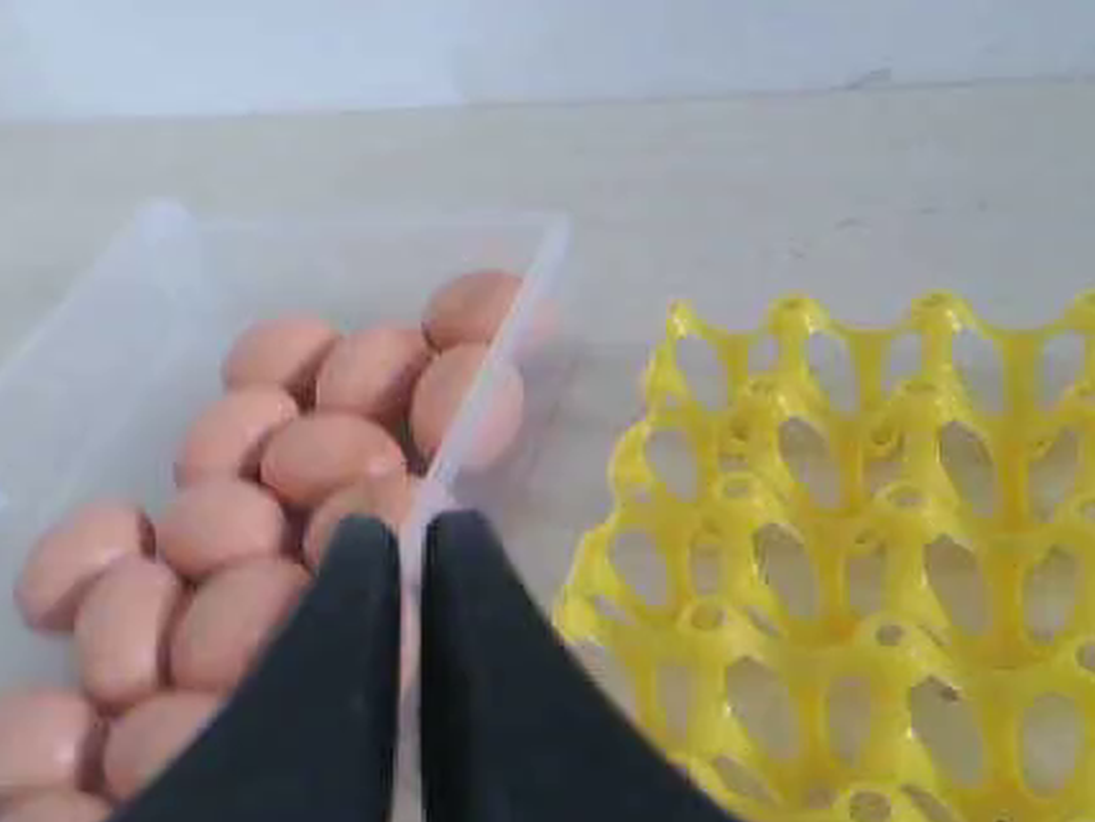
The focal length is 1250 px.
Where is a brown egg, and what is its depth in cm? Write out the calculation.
Position in the image: (230, 619)
Endpoints: (181, 685), (273, 559)
Size in pixels = sqrt((273 - 181)^2 + (685 - 559)^2) = 156 px
True size: about 5.1 cm
Depth = focal length * true size / size in pixels = 1250 * 5.1 / 156 = 40.9 cm
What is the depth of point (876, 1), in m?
0.63
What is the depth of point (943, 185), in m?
0.57
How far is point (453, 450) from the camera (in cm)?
44.4
